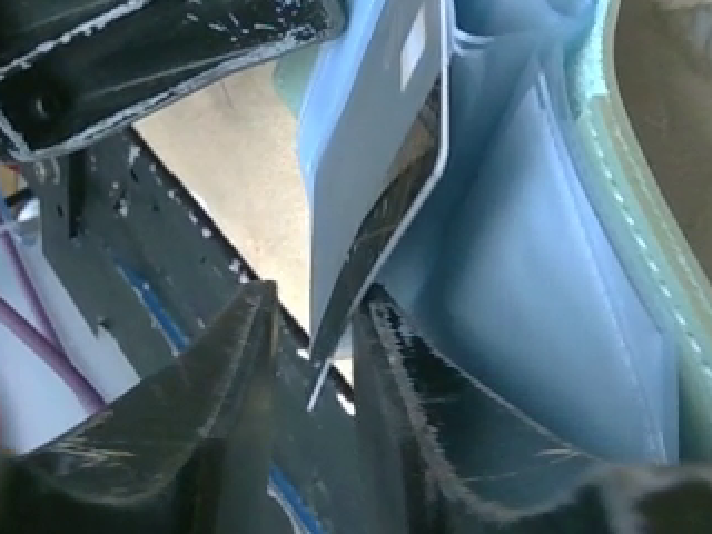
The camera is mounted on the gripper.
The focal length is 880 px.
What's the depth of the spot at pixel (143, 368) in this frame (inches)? I'd say 14 inches.
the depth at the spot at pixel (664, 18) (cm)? Looks like 14 centimetres.
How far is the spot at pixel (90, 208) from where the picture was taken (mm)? Close to 368 millimetres.
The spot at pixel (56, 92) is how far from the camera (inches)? It's 8 inches away.
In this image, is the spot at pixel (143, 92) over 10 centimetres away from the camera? Yes.
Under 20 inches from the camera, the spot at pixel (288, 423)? Yes.
